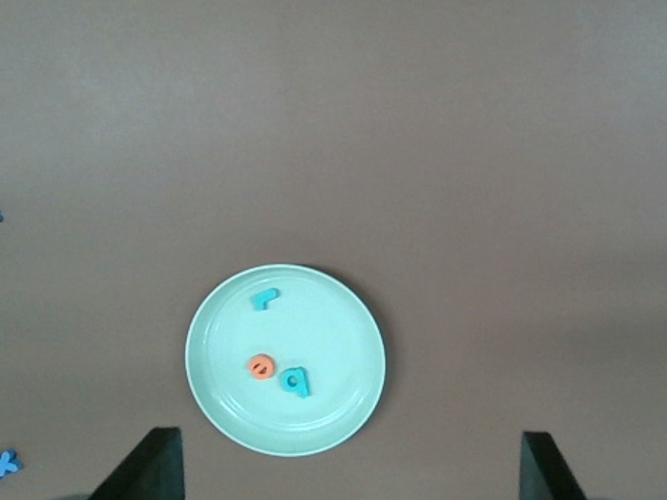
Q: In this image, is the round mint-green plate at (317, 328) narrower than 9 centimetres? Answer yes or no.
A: No
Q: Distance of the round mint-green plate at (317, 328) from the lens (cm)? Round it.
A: It's 58 centimetres away.
